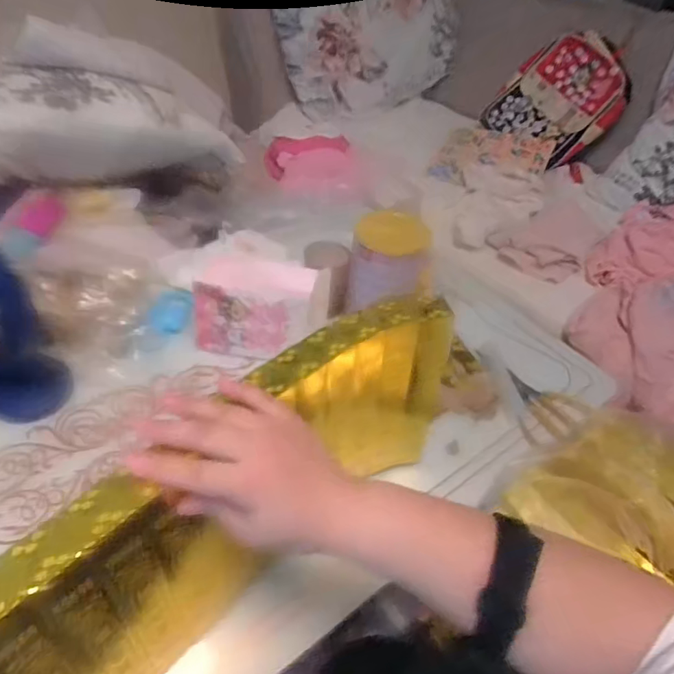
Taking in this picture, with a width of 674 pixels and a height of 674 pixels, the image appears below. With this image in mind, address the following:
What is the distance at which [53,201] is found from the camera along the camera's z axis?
88.2 cm

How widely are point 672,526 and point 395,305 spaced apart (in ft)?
1.356

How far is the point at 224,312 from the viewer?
0.675 m

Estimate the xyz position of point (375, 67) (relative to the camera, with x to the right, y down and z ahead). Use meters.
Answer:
(0.114, -0.807, 1.548)

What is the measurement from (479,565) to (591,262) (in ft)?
3.414

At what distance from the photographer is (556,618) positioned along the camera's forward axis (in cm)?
31.4

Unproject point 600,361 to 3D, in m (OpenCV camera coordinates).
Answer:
(0.545, 0.050, 1.070)

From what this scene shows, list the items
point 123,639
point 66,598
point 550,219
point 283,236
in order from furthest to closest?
point 550,219
point 283,236
point 123,639
point 66,598

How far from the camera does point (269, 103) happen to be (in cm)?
154.7

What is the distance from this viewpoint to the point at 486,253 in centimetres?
111.9

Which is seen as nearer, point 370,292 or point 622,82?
point 370,292

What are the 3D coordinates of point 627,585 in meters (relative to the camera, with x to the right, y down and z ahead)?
(0.177, 0.151, 0.314)

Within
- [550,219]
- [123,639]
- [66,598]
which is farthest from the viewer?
[550,219]

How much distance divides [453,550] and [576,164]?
1.562 m

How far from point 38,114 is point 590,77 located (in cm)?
141.2

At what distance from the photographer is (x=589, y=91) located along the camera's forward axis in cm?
146.5

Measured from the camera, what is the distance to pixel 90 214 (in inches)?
38.06

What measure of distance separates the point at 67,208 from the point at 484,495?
0.833 m

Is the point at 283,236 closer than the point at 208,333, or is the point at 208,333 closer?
the point at 208,333

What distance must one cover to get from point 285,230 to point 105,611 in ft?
2.258

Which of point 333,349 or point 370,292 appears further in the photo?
point 370,292

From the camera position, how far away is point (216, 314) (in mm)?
677

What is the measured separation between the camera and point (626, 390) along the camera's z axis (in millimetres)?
961
